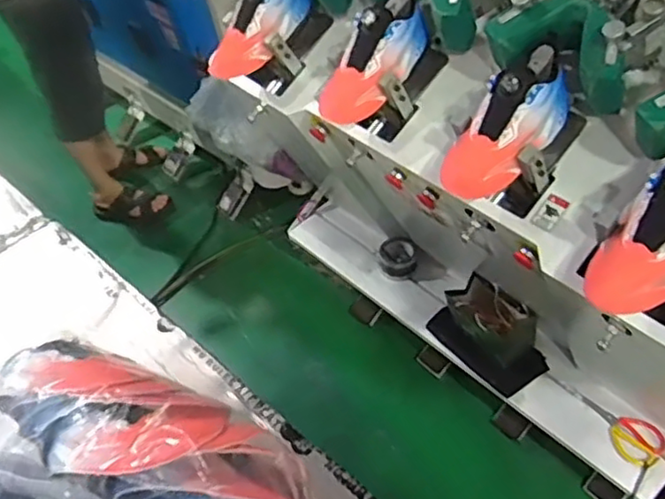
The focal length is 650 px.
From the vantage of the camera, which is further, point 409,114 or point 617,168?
point 409,114

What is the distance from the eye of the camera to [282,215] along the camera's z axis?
229.9 centimetres

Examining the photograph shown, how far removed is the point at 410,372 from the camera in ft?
5.92

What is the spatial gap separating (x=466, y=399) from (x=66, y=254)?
3.491ft

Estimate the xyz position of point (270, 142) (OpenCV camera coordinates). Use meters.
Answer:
(-0.158, -0.276, 1.722)

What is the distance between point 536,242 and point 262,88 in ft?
2.22

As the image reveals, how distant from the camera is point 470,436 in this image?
162.3 cm

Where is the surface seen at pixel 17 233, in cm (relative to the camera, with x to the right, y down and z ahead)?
(-54.9, -2.6, 119.0)

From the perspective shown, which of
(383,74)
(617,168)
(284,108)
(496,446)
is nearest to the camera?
(617,168)

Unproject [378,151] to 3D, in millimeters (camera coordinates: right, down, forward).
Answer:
(85, -174, 1175)

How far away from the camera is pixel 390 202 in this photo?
1.56 m

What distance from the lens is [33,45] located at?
1.87 meters

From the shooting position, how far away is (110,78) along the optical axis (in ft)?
8.46

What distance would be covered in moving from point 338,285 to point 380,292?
0.880 feet

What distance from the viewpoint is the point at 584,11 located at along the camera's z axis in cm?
99.1

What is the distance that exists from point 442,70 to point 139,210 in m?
1.45

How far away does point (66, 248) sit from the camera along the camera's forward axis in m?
1.13

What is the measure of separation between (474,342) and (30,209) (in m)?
1.00

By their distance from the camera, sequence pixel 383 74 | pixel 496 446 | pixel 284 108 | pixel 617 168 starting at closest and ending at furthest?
1. pixel 617 168
2. pixel 383 74
3. pixel 284 108
4. pixel 496 446

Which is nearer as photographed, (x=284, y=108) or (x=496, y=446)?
(x=284, y=108)

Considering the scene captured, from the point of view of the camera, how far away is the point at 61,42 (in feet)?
6.38

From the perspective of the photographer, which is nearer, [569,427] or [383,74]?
[383,74]

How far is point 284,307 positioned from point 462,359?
69.4 cm
